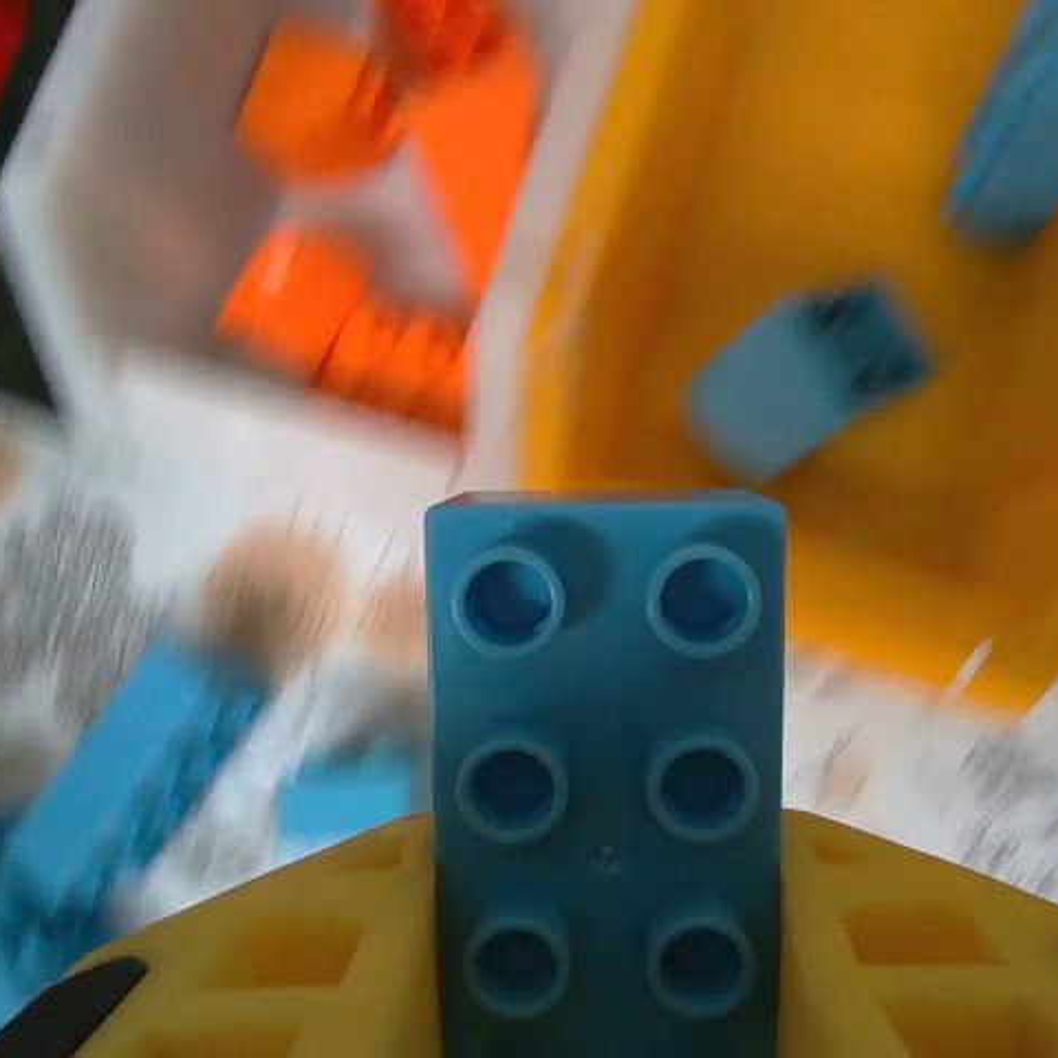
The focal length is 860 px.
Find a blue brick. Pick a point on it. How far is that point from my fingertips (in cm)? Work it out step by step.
Where the fingertips would meet: pixel (603, 856), depth: about 9.3 cm
Blue brick: pixel (609, 633), depth: about 7.2 cm
Ahead = object depth - fingertip depth = 7.2 - 9.3 = -2.1 cm
Right of the fingertips: about 0.0 cm
Down from the fingertips: about -2.7 cm
Straight-line distance = sqrt(ahead^2 + right^2 + down^2) = sqrt((-2.1)^2 + 0.0^2 + (-2.7)^2) = 3.4 cm
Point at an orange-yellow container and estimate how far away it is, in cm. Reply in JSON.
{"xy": [986, 516], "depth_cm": 21.7}
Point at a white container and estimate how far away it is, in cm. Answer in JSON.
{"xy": [133, 208], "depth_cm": 20.3}
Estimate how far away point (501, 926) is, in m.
0.071
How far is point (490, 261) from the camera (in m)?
0.214
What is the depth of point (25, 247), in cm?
18.6
